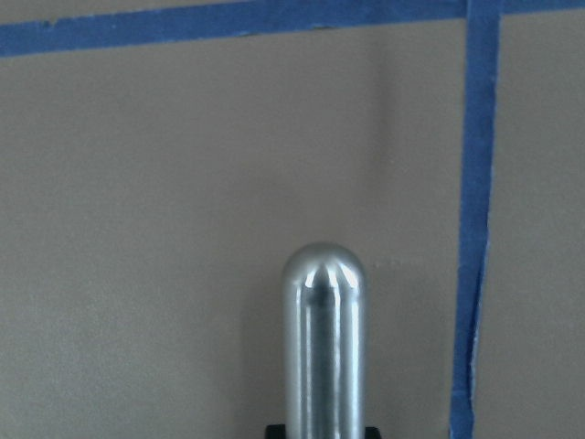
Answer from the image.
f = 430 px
Of the surface at (115,131) and the surface at (40,417), the one with the larger depth is the surface at (40,417).
Judging by eye, the surface at (469,405) is 16.5 centimetres from the camera.
The 3D distance between the surface at (95,134) and the surface at (298,395) comes to 11.4 centimetres.
The surface at (298,395) appears at a camera distance of 14.9 centimetres.
The distance from the camera to the surface at (315,325) is 14.6 centimetres.
A straight line from the surface at (469,405) to the surface at (315,325) would be 7.3 centimetres long.
From the viewpoint of this photo, the surface at (465,103) is 13.4 centimetres away.
A string stretched from the surface at (465,103) to the surface at (40,417) would measure 20.9 centimetres.
